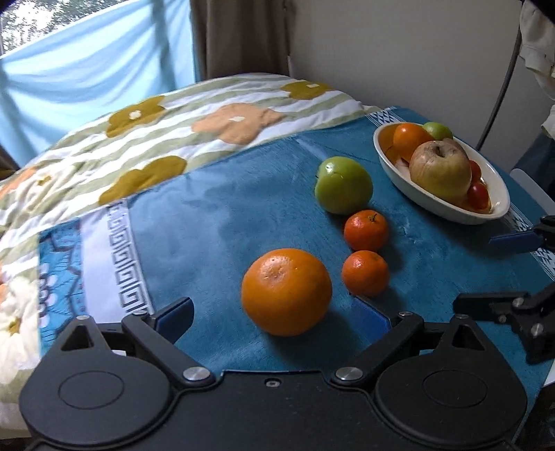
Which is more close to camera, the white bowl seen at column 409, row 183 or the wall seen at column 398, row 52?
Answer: The white bowl
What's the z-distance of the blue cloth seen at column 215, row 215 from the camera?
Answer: 0.252 m
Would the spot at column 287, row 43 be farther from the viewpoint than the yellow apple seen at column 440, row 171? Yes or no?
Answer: Yes
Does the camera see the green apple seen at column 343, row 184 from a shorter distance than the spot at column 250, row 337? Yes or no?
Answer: No
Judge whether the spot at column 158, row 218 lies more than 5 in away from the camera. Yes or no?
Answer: Yes
